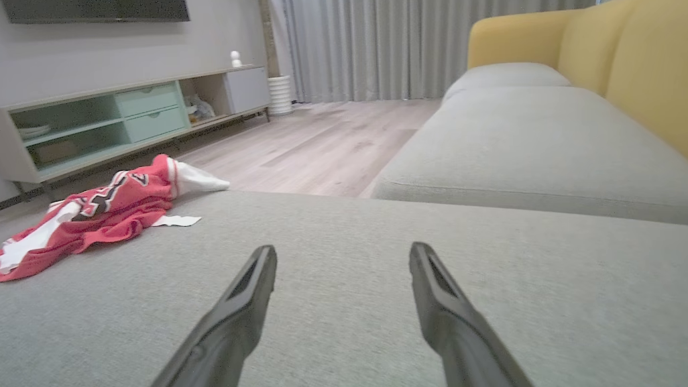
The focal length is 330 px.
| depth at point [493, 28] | 8.3ft. |
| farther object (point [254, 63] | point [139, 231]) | Point [254, 63]. |
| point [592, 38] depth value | 5.1ft. |
